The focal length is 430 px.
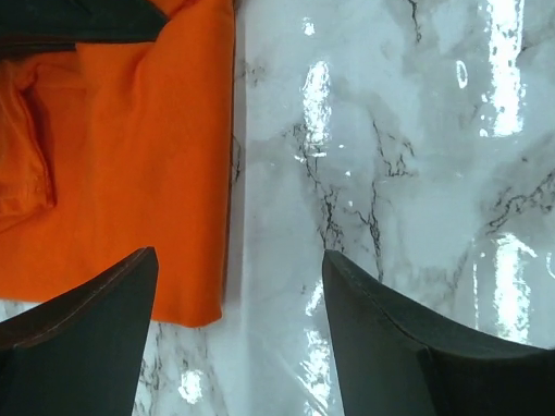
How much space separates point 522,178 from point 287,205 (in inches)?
4.04

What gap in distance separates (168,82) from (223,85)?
0.026m

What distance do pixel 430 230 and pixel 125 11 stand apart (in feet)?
0.576

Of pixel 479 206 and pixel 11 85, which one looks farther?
pixel 11 85

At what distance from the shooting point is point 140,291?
12.9 centimetres

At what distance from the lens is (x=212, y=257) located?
192mm

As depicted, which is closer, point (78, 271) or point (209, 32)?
point (209, 32)

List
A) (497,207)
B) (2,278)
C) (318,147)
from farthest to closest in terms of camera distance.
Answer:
1. (2,278)
2. (318,147)
3. (497,207)

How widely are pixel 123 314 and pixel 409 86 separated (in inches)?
6.16

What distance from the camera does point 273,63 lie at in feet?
0.703

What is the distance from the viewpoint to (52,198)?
0.787ft

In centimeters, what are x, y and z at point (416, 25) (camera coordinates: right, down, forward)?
(6.3, -8.3, 19.7)

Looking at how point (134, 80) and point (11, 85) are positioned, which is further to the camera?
point (11, 85)

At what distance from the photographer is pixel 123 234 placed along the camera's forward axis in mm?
199

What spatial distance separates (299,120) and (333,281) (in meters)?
0.102

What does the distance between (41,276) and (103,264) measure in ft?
0.226

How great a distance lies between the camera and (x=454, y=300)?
7.48 inches

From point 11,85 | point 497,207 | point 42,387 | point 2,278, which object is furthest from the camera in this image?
point 2,278

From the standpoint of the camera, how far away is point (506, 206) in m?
0.186

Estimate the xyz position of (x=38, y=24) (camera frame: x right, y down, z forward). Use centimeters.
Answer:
(-10.9, -8.4, 18.6)

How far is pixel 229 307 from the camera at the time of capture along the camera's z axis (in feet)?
0.713

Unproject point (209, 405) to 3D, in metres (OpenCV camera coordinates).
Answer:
(-0.035, 0.103, 0.219)

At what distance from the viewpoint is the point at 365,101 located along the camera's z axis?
20.2 cm
